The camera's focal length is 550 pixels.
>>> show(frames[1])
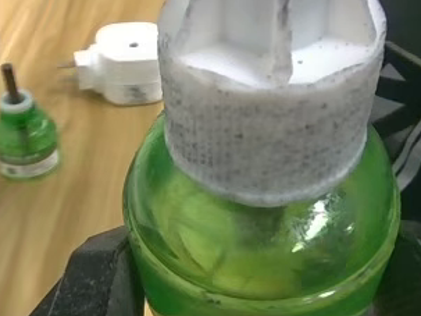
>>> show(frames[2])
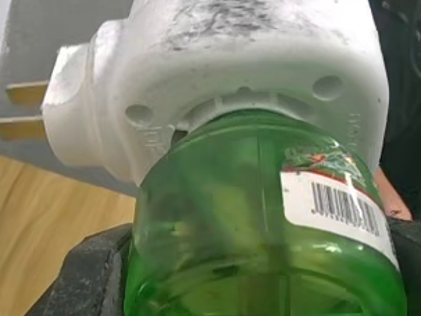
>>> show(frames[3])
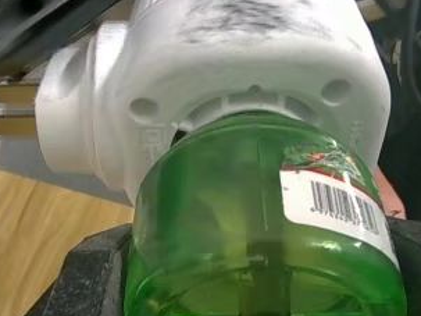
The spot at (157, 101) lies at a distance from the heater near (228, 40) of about 0.016 m.
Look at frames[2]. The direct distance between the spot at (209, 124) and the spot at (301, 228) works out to 0.026 m.
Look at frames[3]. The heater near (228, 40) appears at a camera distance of 0.091 m.
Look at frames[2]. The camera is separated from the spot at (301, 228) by 0.073 m.
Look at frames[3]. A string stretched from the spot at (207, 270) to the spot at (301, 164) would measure 0.022 m.
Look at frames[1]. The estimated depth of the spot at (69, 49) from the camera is 0.461 m.
